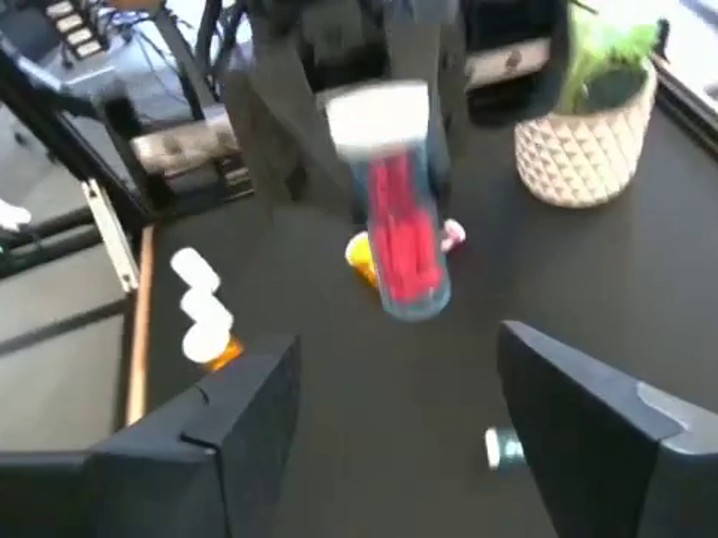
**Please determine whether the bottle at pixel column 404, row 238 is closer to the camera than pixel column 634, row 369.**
Yes.

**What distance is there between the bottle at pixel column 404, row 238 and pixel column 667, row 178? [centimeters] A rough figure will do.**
The distance is about 53 cm.

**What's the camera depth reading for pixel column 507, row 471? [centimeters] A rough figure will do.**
It's roughly 41 cm from the lens.

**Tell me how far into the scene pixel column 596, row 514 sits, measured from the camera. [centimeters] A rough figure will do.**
Pixel column 596, row 514 sits about 7 cm away.

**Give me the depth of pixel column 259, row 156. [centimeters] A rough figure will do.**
Maybe 18 cm.

